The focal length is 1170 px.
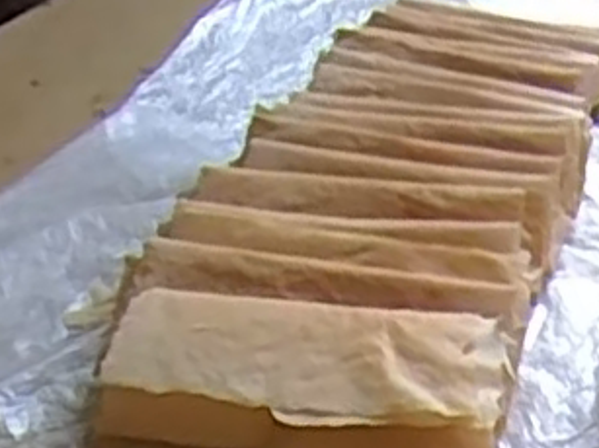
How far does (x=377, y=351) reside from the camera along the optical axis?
75.8 cm

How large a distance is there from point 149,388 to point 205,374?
0.036 m

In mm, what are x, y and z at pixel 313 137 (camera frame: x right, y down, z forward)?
(13, -78, 1052)

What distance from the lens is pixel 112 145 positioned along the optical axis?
1.155 m

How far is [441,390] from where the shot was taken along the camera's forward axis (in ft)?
2.379

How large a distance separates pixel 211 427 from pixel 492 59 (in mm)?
672

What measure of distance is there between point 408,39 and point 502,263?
1.537 feet

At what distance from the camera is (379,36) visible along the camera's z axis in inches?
50.20

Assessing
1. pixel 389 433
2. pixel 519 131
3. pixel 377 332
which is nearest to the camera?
pixel 389 433

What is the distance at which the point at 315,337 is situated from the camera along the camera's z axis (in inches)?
30.43

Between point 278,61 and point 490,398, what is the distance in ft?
2.502

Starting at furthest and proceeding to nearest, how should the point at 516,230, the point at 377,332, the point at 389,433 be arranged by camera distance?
the point at 516,230 → the point at 377,332 → the point at 389,433

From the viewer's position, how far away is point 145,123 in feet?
4.036

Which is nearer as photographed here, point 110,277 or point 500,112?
point 110,277

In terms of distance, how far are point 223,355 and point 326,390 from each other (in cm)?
7.3

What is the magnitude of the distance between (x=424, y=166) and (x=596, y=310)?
7.62 inches

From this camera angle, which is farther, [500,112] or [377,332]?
[500,112]

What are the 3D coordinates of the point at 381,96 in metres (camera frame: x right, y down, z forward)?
(0.080, -0.124, 1.140)

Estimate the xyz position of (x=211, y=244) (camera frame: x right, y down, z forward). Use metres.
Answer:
(-0.065, 0.015, 0.875)

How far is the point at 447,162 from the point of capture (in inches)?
39.32

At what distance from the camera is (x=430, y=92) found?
45.87 inches

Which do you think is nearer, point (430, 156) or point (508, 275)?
point (508, 275)

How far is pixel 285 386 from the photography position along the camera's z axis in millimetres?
726
